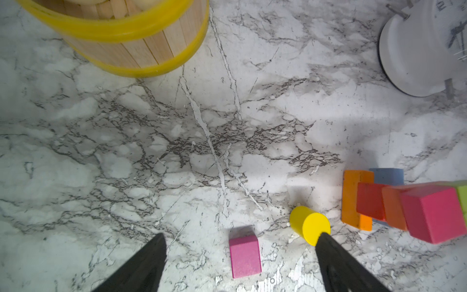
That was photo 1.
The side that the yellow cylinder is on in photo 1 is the right.
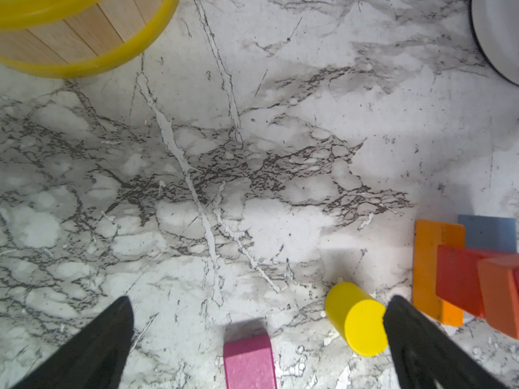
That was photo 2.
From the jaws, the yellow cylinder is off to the right as seen in the photo.
